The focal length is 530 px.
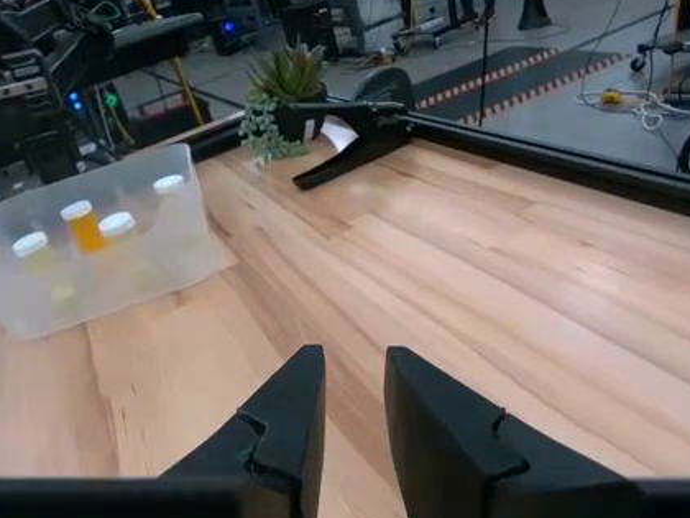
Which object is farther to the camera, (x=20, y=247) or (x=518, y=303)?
(x=20, y=247)

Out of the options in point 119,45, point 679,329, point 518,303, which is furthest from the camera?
point 119,45

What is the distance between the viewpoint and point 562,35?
4169mm

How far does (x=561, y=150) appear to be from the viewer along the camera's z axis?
465mm

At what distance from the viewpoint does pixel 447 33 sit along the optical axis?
4971 millimetres

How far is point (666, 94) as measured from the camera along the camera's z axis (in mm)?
2765

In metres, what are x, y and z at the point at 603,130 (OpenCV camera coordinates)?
(1.215, -0.602, 2.595)

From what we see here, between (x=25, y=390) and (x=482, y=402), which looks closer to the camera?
(x=482, y=402)

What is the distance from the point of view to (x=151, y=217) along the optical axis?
468mm

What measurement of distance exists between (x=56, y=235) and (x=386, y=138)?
0.347 m

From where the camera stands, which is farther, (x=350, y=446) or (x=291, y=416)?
(x=350, y=446)

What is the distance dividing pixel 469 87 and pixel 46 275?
3.520 meters

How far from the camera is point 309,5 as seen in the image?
4.645m

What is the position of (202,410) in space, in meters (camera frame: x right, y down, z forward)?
(-0.085, 0.090, 0.308)

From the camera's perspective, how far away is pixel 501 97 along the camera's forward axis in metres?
3.280

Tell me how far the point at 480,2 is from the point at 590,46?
153.1 cm

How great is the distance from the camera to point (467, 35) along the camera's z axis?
4800 millimetres

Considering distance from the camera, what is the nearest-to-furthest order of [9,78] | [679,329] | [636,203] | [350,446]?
[350,446] → [679,329] → [636,203] → [9,78]

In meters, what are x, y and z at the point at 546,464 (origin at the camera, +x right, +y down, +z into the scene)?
(0.023, 0.024, 0.062)

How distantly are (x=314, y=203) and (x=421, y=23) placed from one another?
191.78 inches

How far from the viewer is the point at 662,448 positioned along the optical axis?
0.233 m

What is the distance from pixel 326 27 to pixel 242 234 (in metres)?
4.724

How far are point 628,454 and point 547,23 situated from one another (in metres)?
4.911
